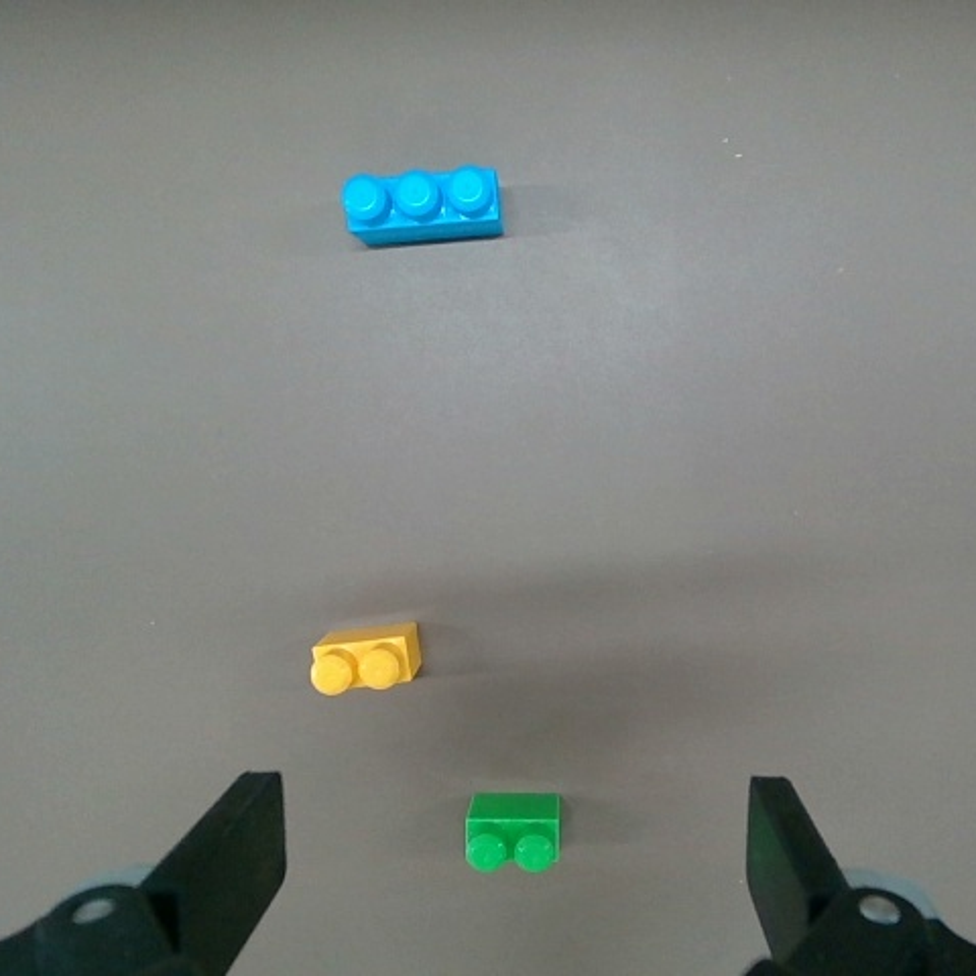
Prompt: Would you say the yellow block at column 381, row 659 is left or right of the gripper?
Response: left

Prompt: How far ahead of the fingertips, along the gripper's axis, is the yellow block at column 381, row 659, in millimetres? Digits only.
Response: 332

